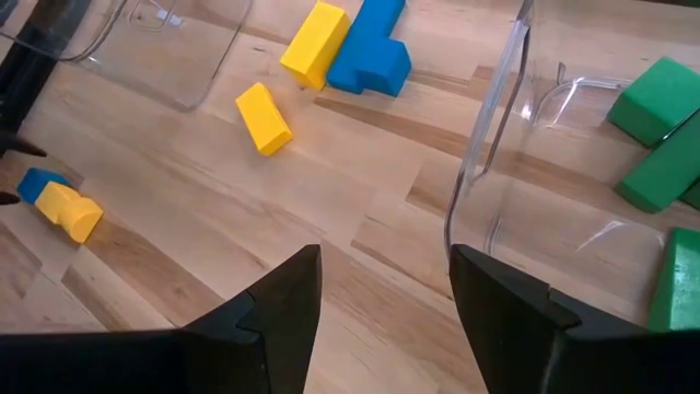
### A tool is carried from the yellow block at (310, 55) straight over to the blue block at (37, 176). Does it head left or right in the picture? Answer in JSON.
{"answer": "left"}

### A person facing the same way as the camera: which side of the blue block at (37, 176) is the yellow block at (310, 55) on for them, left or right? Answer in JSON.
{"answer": "right"}

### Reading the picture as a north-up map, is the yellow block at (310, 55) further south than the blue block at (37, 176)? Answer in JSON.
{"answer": "no"}

